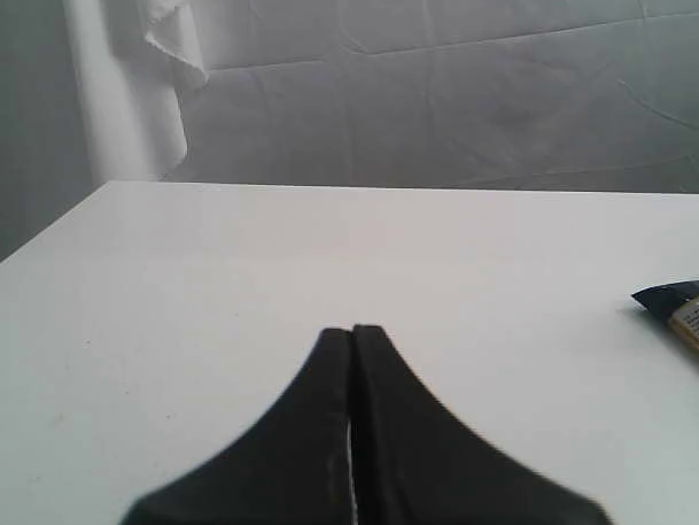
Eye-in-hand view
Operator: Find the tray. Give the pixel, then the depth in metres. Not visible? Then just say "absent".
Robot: absent
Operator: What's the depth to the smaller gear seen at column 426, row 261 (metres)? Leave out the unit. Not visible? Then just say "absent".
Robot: absent
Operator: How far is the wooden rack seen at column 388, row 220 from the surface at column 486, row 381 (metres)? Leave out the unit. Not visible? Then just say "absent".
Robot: absent
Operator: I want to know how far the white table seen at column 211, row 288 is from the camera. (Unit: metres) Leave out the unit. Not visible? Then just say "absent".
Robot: 0.495
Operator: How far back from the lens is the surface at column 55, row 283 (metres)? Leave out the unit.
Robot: 0.510
